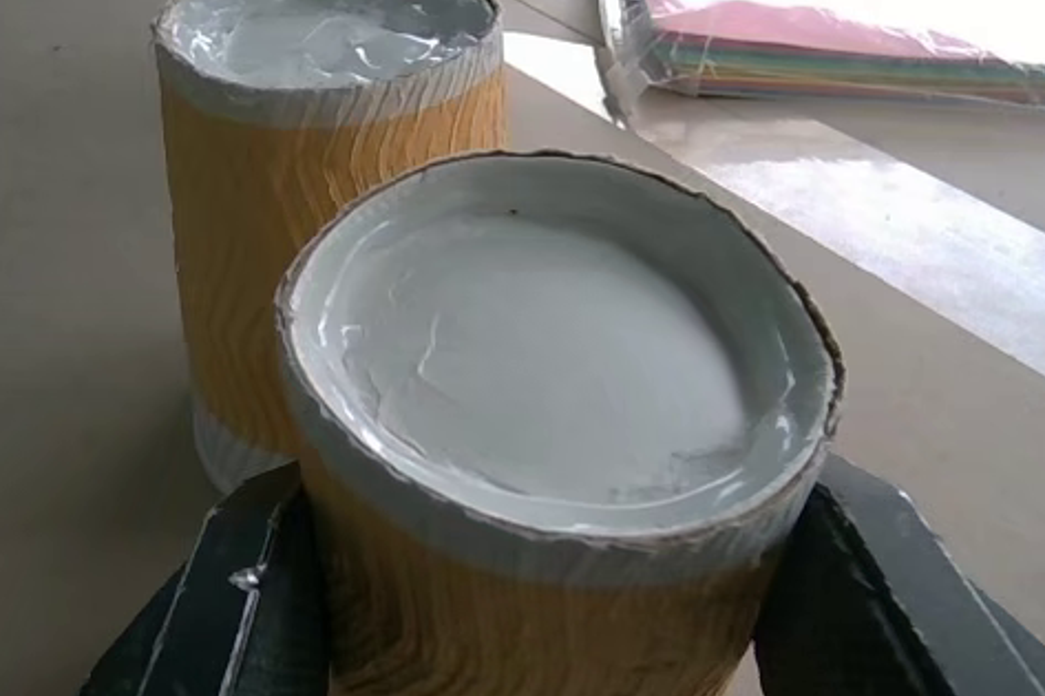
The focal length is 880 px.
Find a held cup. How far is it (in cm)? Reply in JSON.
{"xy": [562, 511], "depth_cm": 6.9}
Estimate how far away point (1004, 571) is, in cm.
15.5
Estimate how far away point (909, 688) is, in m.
0.062
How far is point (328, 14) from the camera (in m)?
0.134
